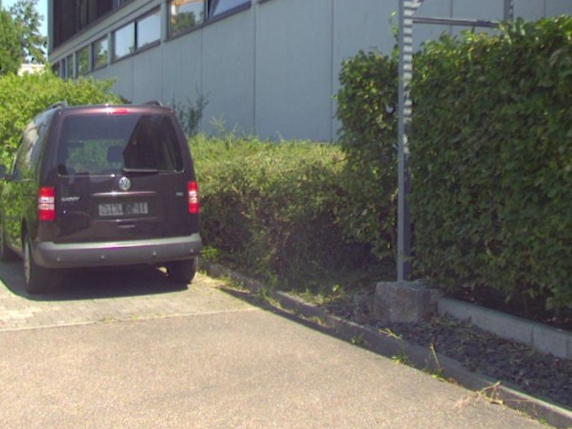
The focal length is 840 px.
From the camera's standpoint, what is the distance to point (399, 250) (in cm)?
734

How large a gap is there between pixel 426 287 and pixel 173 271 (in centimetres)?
314

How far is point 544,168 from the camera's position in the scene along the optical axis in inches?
209

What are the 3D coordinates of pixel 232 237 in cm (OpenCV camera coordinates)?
(-62, 25, 941)

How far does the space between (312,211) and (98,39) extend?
2025cm

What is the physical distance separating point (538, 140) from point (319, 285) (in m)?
2.96

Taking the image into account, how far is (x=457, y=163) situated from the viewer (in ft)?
19.8

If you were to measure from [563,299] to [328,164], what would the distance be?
3.01 metres

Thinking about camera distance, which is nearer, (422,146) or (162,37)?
(422,146)

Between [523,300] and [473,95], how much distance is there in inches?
64.2

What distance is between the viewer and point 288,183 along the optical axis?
8252 mm

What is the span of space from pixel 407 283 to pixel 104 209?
2808mm

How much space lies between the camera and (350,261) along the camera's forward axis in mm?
8155

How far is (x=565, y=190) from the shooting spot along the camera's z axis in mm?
5137

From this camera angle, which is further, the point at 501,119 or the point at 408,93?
the point at 408,93

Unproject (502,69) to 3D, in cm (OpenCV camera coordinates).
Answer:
(137, -91, 558)

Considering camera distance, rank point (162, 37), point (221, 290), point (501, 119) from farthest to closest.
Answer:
point (162, 37)
point (221, 290)
point (501, 119)

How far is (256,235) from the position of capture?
876 centimetres

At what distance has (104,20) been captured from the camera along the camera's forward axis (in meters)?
26.7

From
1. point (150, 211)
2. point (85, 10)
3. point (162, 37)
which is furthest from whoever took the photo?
point (85, 10)

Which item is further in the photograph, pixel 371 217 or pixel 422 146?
pixel 371 217

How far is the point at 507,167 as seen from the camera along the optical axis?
5.59 metres

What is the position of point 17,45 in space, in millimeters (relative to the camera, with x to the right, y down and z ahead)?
(-12756, -7768, 38528)
